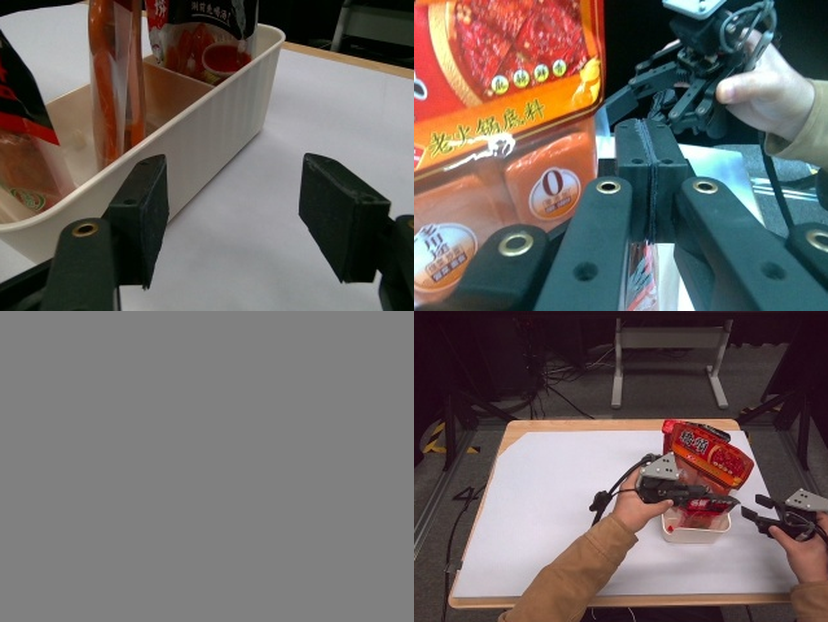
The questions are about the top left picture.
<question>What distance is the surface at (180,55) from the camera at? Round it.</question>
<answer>Its depth is about 24cm.</answer>
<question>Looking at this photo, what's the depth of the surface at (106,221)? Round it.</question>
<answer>Roughly 7cm from the viewpoint.</answer>
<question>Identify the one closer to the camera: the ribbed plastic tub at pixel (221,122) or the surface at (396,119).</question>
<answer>It's the ribbed plastic tub at pixel (221,122).</answer>
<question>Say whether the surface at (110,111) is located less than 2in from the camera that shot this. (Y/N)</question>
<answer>N</answer>
